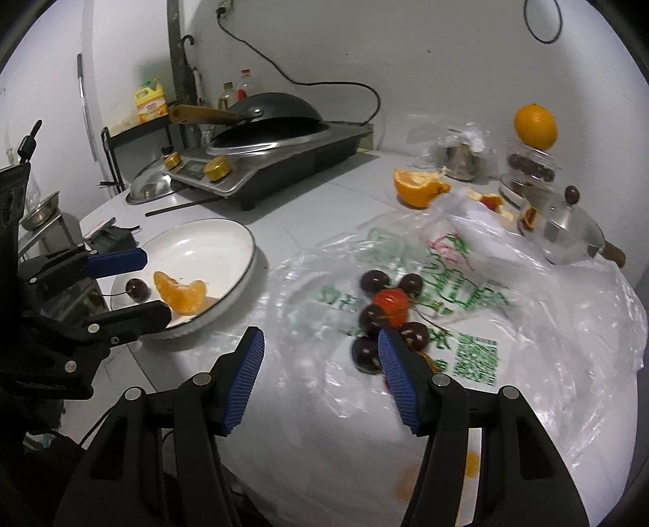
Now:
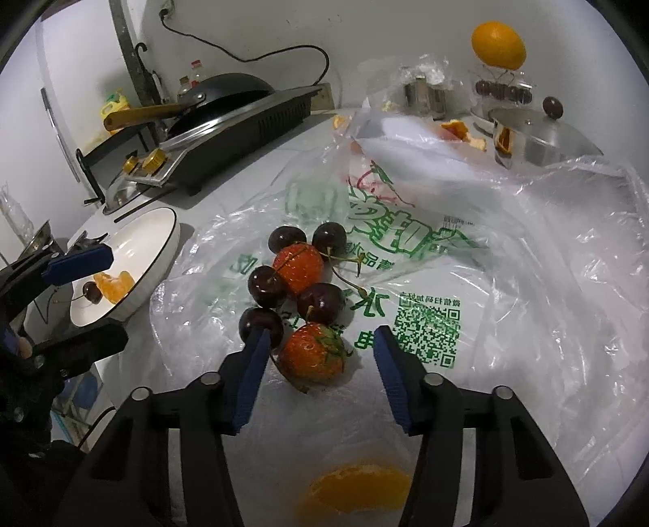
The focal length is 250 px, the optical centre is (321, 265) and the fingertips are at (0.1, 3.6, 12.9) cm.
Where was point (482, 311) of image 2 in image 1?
[511, 349]
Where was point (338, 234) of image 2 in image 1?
[419, 284]
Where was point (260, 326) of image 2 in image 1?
[373, 352]
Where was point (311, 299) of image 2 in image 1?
[412, 334]
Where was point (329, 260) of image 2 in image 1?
[412, 303]
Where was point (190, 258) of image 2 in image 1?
[286, 283]
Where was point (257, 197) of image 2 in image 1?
[340, 237]
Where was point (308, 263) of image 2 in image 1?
[403, 305]
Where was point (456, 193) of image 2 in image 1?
[504, 267]
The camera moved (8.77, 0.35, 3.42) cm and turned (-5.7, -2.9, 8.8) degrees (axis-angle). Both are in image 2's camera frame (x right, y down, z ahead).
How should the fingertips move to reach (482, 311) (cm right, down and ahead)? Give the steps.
Match in image 1: (511, 349)
Lens distortion: too large to triangulate
Estimated depth ≈ 13.1 cm
Right of the camera ≈ 10.1 cm
Down from the camera ≈ 2.9 cm
Offset = (right, down, depth) − fingertips = (10.1, 2.9, 13.1) − (0.1, 3.6, 12.9) = (10.0, -0.7, 0.2) cm
Would the fingertips close on that exact spot? no
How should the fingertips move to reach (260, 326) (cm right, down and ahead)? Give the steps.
Match in image 1: (373, 352)
Lens distortion: small
With the camera's turn undone = (373, 352) rotated by (5.7, 2.9, -8.8) degrees = (395, 316)
Shift in x = 395 − 260 = 135 px
Pixels from centre = 395 − 321 = 74 px
Depth = (focal length × move right − pixels from centre × move ahead) / shift = (250 × 8.77 − 74 × 3.42) / 135 = (2192.5 − 253.08) / 135 = 1939.42 / 135 = 14.4 cm
Right of the camera ≈ -3.7 cm
Down from the camera ≈ 3.7 cm
Offset = (right, down, depth) − fingertips = (-3.7, 3.7, 14.4) − (0.1, 3.6, 12.9) = (-3.8, 0.1, 1.5) cm
Would the fingertips close on that exact spot? maybe
